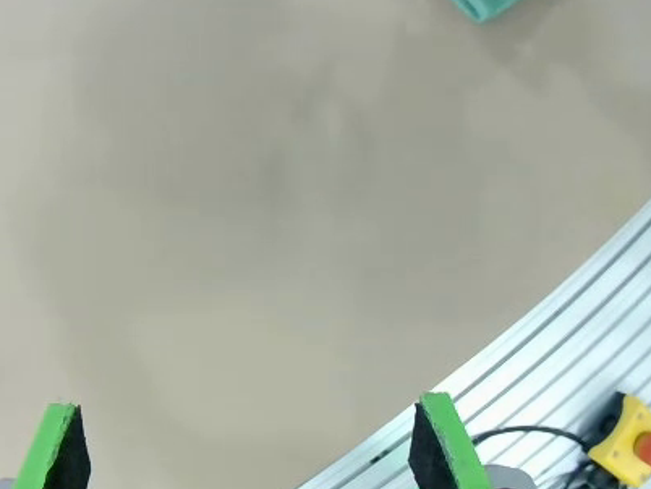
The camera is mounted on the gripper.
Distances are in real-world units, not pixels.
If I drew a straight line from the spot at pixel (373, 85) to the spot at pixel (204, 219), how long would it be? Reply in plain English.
A straight line from the spot at pixel (373, 85) to the spot at pixel (204, 219) would be 0.165 meters long.
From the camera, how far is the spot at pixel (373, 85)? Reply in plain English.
Looking through the camera, the spot at pixel (373, 85) is about 0.435 meters away.
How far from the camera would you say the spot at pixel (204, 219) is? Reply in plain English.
In camera coordinates, the spot at pixel (204, 219) has a depth of 0.446 meters.
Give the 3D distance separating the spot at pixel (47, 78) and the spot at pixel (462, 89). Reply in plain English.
The spot at pixel (462, 89) lies at a distance from the spot at pixel (47, 78) of about 0.332 meters.
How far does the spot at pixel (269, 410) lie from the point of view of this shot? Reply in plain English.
Along the camera's viewing axis, the spot at pixel (269, 410) is 0.464 meters out.
